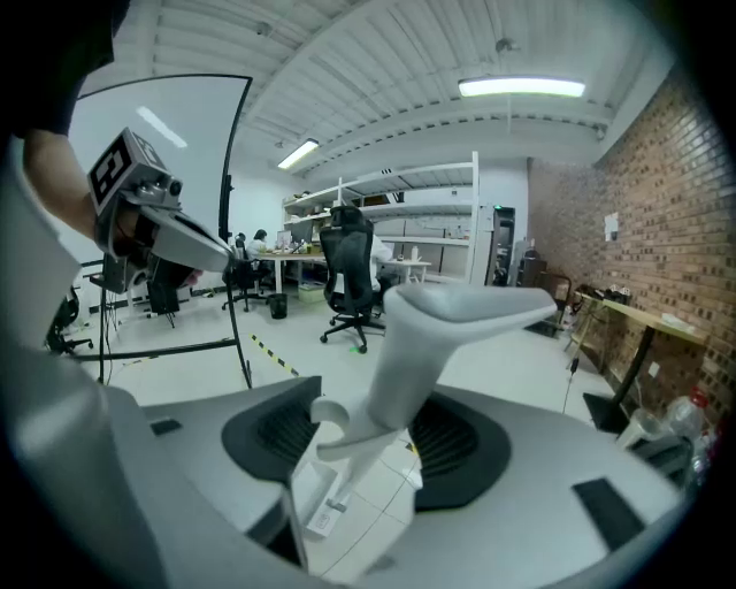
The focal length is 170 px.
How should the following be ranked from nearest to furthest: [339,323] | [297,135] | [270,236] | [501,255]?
[339,323]
[297,135]
[270,236]
[501,255]

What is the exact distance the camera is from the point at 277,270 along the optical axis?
212.4cm

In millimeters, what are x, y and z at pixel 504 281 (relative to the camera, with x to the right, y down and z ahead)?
(5269, -390, 5579)

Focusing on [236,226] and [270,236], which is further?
[270,236]

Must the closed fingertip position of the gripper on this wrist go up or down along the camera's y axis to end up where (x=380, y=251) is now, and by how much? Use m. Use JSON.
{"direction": "up", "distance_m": 0.419}

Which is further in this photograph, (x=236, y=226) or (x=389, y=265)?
(x=236, y=226)

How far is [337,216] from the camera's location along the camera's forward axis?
123.4 centimetres

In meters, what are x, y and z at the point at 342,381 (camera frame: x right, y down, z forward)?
(-0.161, 0.613, 1.100)

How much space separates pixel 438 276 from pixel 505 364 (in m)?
1.178

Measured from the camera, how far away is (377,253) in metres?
1.542

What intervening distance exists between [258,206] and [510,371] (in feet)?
16.093

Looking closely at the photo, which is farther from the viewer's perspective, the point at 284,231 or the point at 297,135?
the point at 284,231

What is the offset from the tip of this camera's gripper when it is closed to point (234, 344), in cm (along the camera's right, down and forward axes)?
(-64.7, 21.1, 61.5)

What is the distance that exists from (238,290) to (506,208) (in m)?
9.193

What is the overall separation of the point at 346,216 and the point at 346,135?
8.517 ft

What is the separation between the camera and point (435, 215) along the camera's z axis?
2.311 metres

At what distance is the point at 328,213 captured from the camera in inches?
112.52

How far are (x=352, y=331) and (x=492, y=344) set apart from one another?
61.65 inches

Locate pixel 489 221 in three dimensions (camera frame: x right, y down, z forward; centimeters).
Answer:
(222.8, -126.5, 262.2)

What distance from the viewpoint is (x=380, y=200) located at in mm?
4659

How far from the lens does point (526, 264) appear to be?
2.934 metres

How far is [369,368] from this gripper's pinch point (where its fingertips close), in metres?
1.258

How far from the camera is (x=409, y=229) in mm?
3702

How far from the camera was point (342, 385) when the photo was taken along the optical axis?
1057 millimetres

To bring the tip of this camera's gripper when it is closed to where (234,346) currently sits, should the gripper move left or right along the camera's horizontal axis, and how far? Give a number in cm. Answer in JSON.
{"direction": "left", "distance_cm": 117.7}

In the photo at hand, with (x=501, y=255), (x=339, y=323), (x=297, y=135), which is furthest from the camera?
(x=501, y=255)

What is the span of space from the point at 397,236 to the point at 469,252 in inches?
97.88
